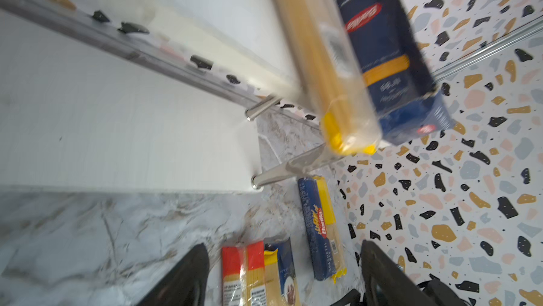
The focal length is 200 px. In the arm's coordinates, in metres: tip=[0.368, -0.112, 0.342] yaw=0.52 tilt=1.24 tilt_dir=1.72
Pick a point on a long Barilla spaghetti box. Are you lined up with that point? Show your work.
Long Barilla spaghetti box: at (401, 85)
Going straight down, the gripper lands at: (110, 285)
Gap right in the image: about 0.076 m
Gap up in the image: about 0.120 m
Image right, in the arm's axes = (cos(yaw), sin(yaw)) = (cos(0.52), sin(0.52)) = (0.868, 0.497)
Image up, in the arm's axes = (-sin(yaw), cos(yaw)) = (-0.497, 0.868)
Move = gap right * image right + gap up * image up = 0.076 * (0.868, 0.497) + 0.120 * (-0.497, 0.868) = (0.006, 0.142) m
New position = tip + move = (0.368, -0.112) + (0.006, 0.142) = (0.374, 0.030) m
Distance to move = sqrt(0.006^2 + 0.142^2) = 0.142 m
Lined up (within 0.02 m)? 0.142 >= 0.02, so no
